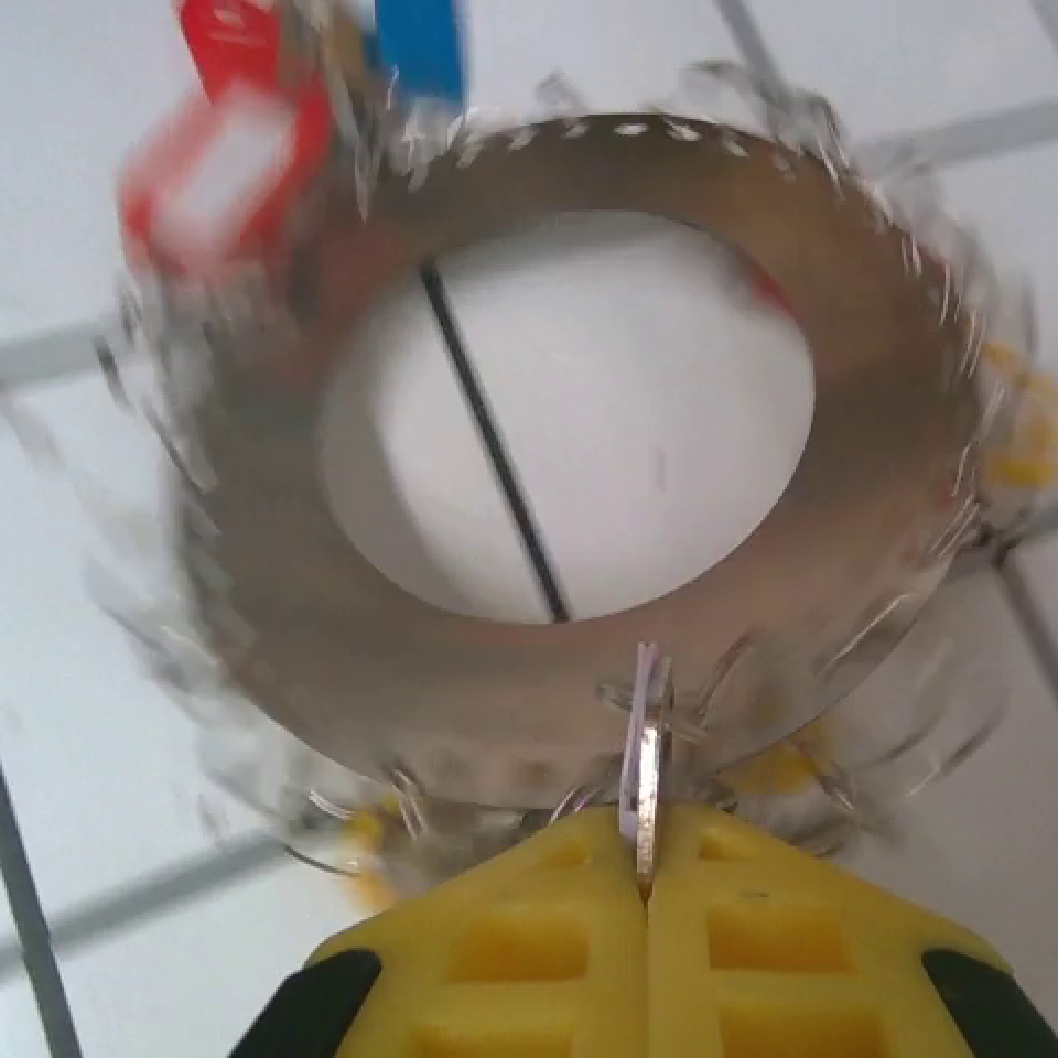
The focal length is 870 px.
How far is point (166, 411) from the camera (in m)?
0.165
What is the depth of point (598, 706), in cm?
15.5
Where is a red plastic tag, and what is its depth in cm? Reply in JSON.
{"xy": [221, 166], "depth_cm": 17.6}
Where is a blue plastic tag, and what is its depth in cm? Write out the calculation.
Pixel: (419, 40)
Opposite edges: (380, 54), (466, 54)
Apparent span = 466 - 380 = 86 px
Actual span ≈ 1.9 cm
Distance from the camera = focal length * actual span / apparent span = 870 * 1.9 / 86 = 19.2 cm
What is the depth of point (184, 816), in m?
0.149
